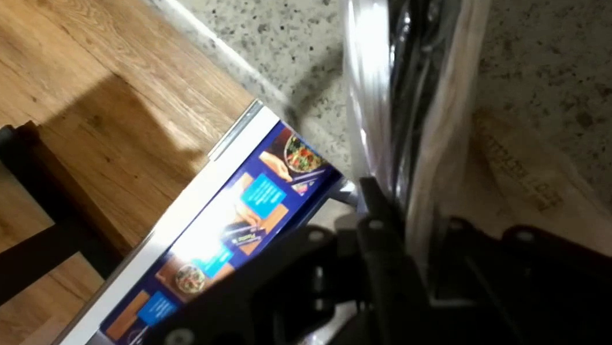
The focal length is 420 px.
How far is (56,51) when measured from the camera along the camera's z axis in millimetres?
1097

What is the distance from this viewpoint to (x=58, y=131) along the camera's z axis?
112.8 cm

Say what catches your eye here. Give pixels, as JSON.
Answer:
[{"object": "brown paper", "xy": [543, 205]}]

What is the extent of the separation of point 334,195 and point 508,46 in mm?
174

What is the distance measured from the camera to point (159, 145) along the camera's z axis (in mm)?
1134

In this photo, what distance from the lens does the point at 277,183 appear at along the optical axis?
13.09 inches

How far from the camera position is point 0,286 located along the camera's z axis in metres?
0.763

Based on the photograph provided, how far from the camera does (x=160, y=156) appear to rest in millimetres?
1139

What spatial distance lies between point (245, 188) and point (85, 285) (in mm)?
1068

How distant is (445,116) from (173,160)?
1.089 m

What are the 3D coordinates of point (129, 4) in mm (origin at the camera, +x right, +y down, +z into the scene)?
(-452, -430, 1080)

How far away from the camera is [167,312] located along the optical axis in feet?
1.144

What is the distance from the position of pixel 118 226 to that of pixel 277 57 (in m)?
1.065

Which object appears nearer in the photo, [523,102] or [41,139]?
[523,102]

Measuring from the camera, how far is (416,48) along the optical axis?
0.135 m

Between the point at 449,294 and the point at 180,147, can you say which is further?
the point at 180,147

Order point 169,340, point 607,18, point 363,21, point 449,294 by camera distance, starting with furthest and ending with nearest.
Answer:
1. point 607,18
2. point 363,21
3. point 449,294
4. point 169,340

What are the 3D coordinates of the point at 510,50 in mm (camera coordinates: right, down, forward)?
(122, -73, 250)
